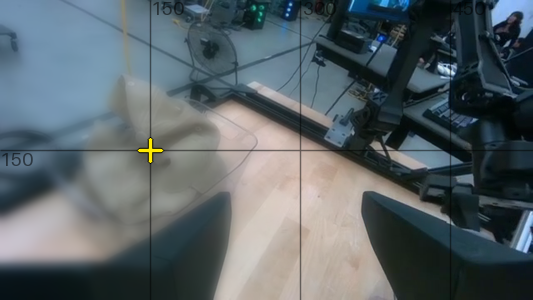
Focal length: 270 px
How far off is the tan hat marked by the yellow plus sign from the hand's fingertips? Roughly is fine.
About 12 inches
